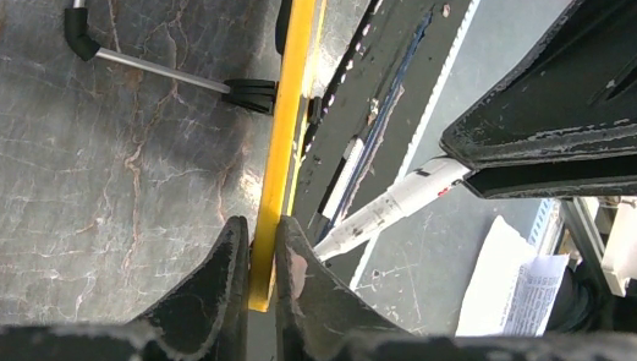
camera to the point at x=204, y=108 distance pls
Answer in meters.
Roughly 0.312 m
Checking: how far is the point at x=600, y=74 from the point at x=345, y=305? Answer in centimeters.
Roughly 9.3 cm
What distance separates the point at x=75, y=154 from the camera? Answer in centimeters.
Roughly 25.6 cm
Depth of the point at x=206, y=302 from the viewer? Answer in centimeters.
Roughly 8.6 cm
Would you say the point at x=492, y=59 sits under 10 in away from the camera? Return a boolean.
False
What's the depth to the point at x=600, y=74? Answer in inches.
Roughly 5.3 in
